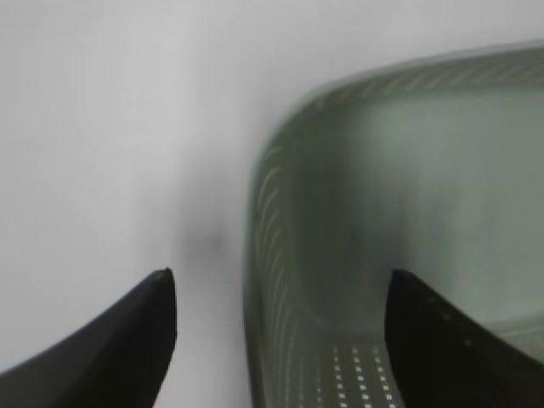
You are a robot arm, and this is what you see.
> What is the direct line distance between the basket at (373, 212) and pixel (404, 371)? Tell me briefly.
Just about 11.2cm.
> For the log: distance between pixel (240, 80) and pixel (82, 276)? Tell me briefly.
Roughly 12.8cm in a straight line.
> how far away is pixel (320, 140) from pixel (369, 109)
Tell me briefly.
Estimated: 2.8cm.
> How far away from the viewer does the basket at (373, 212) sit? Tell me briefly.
It's 21.0cm away.
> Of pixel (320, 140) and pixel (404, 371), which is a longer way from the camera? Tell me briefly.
It would be pixel (320, 140).
